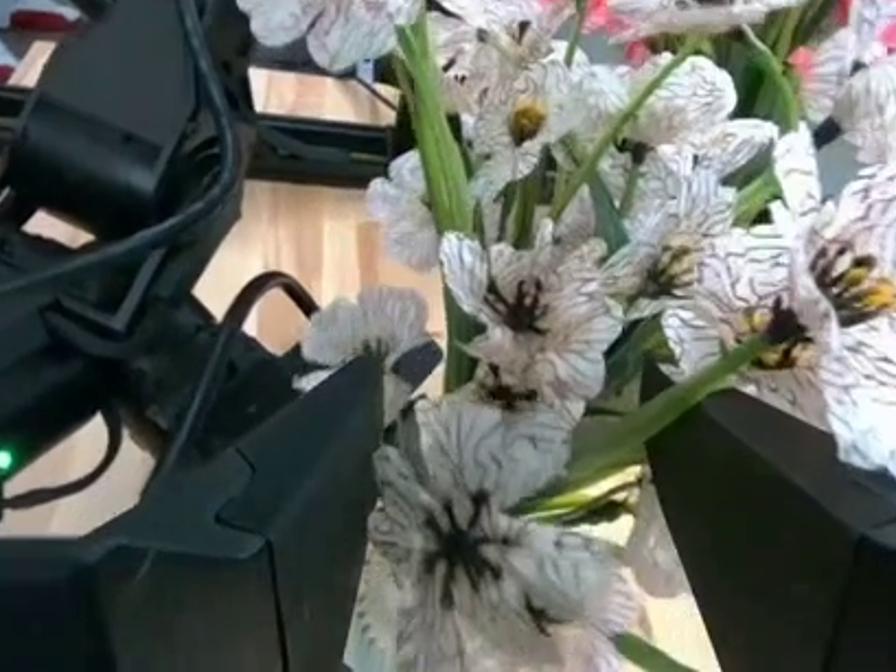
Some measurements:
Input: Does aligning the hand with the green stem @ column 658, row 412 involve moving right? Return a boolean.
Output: True
